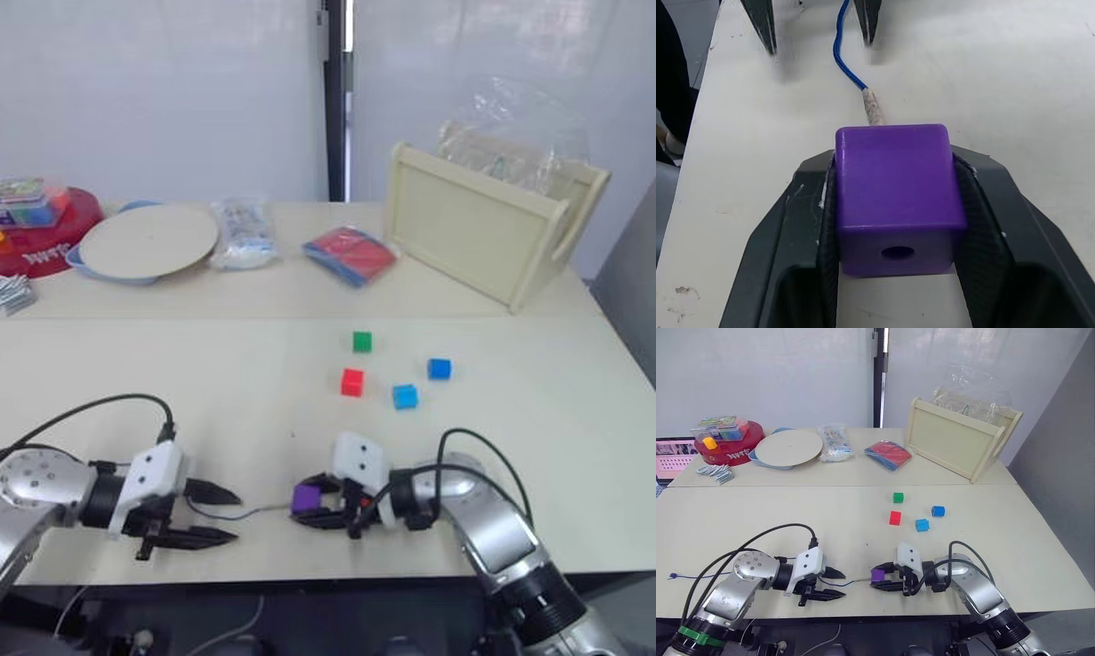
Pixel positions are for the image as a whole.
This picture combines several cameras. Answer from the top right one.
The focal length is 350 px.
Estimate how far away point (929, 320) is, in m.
0.084
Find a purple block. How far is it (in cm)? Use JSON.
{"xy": [897, 194], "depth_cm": 7.6}
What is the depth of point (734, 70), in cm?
15.3
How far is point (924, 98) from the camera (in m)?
0.130
